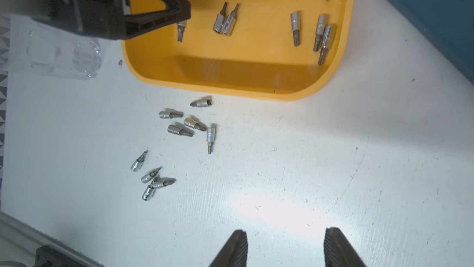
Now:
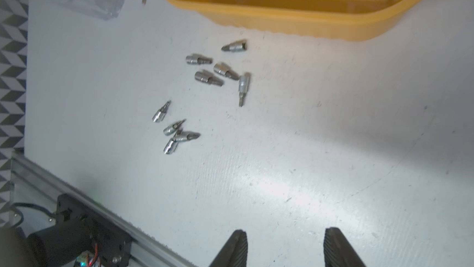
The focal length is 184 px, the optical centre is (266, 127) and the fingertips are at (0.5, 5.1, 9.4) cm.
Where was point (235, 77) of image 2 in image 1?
[203, 128]
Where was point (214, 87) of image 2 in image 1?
[186, 137]
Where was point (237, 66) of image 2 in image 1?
[205, 118]
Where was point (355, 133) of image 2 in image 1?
[306, 172]
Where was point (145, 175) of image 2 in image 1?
[125, 221]
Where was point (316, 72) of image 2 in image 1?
[270, 122]
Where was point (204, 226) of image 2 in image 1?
[184, 266]
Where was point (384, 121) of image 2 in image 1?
[327, 160]
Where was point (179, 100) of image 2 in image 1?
[155, 150]
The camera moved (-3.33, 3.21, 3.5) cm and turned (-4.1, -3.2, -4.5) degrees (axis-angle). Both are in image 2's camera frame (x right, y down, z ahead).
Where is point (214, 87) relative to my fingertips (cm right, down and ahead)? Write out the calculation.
Same point in image 1: (186, 137)
Lens distortion: small, but non-square pixels can throw off triangulation
Depth ~ 22.7 cm
Right of the camera ~ -6.4 cm
Down from the camera ~ -4.6 cm
Offset = (right, down, depth) - fingertips = (-6.4, -4.6, 22.7) - (0.5, 5.1, 9.4) = (-6.9, -9.7, 13.3) cm
Is that point where the fingertips would close? no
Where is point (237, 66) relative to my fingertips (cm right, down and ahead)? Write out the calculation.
Same point in image 1: (205, 118)
Lens distortion: small, but non-square pixels can throw off triangulation
Depth ~ 21.8 cm
Right of the camera ~ -3.5 cm
Down from the camera ~ -6.8 cm
Offset = (right, down, depth) - fingertips = (-3.5, -6.8, 21.8) - (0.5, 5.1, 9.4) = (-4.0, -11.9, 12.4) cm
Is that point where the fingertips would close? no
